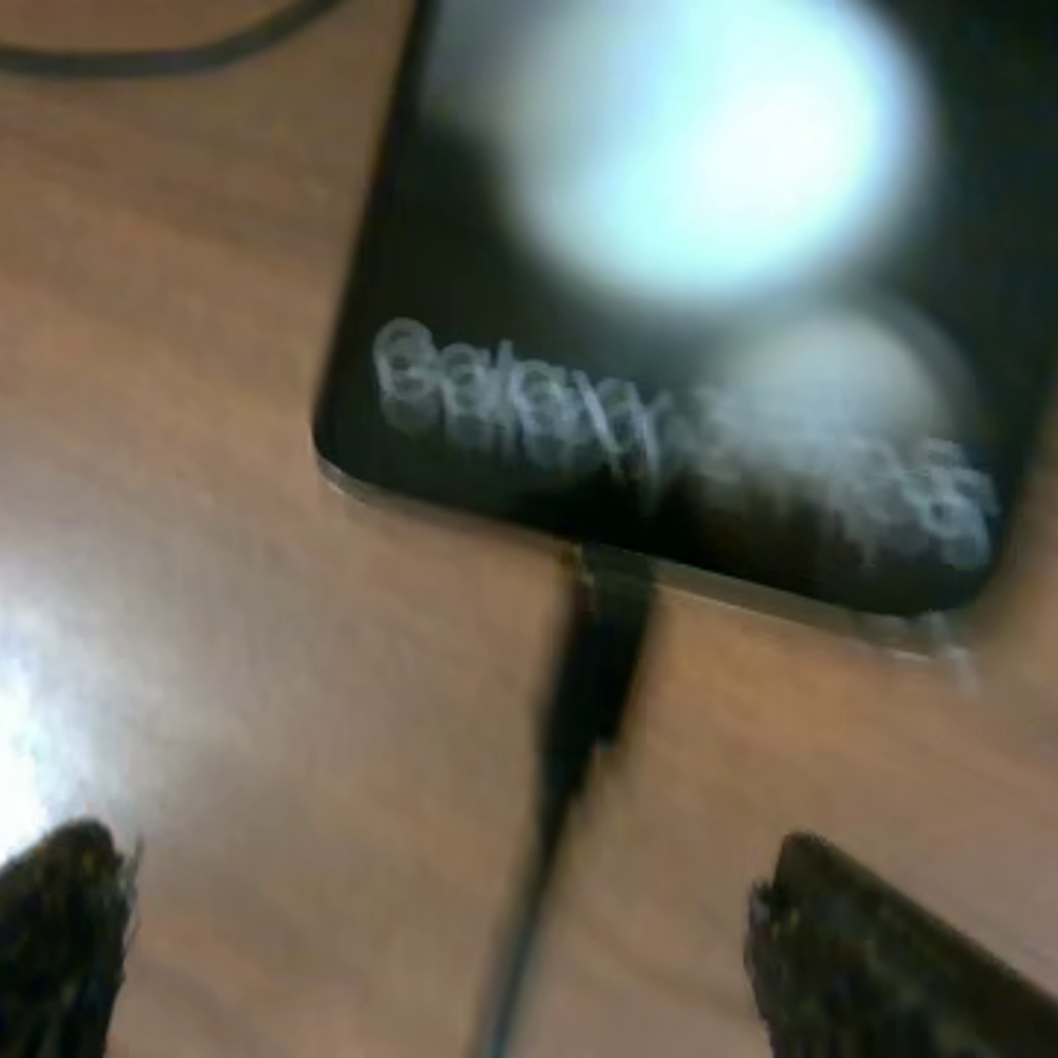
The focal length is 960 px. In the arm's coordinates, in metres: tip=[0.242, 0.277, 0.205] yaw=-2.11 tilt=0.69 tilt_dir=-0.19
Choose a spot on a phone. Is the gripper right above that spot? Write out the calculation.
Phone: at (742, 207)
Where the gripper would land: (642, 782)
Offset right in the image ≈ 0.032 m
Offset up in the image ≈ 0.066 m
Image right, in the arm's axes = (cos(yaw), sin(yaw)) = (cos(-2.11), sin(-2.11)) = (-0.513, -0.858)
Image up, in the arm's axes = (-sin(yaw), cos(yaw)) = (0.858, -0.513)
Move = offset right · image right + offset up · image up = 0.032 · (-0.513, -0.858) + 0.066 · (0.858, -0.513) = (0.040, -0.061) m
Target = tip + move = (0.242, 0.277) + (0.040, -0.061) = (0.282, 0.216) m
Distance to move = √(0.040² + (-0.061)²) = 0.073 m
Lined up (within 0.02 m)? 0.073 ≥ 0.02, so no
